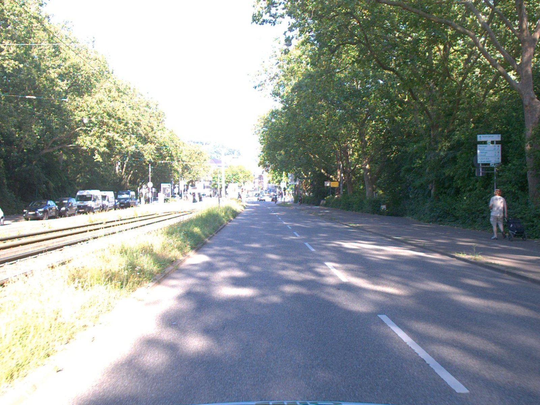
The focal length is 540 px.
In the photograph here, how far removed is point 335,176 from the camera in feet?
236

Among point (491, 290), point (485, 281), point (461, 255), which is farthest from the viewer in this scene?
point (461, 255)

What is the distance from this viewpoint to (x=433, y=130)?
93.1ft

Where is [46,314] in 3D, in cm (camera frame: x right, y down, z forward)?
(-239, 114, 583)

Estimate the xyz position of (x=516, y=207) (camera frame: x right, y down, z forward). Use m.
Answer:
(9.28, 0.19, 20.52)

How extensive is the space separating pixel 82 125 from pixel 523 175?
151ft

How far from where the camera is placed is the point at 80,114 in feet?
179

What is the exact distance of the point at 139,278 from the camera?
894cm

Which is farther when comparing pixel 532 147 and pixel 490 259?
pixel 532 147

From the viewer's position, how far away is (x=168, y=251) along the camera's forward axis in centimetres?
1265

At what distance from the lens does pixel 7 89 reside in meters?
42.3

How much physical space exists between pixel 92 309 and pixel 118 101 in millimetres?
63616

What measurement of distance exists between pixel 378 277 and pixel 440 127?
19.5 metres

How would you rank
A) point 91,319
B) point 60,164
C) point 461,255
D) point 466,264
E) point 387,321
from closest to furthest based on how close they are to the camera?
point 91,319, point 387,321, point 466,264, point 461,255, point 60,164

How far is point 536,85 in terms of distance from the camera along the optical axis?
24.2m

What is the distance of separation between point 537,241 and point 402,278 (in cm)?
824

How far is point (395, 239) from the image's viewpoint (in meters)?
20.6

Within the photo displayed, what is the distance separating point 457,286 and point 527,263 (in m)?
3.42

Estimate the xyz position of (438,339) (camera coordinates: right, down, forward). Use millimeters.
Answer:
(1872, 1440, 6041)

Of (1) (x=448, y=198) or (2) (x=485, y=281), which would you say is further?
(1) (x=448, y=198)

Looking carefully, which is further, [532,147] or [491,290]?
[532,147]

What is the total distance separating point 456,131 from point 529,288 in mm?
19340

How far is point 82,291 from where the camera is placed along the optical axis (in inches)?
269
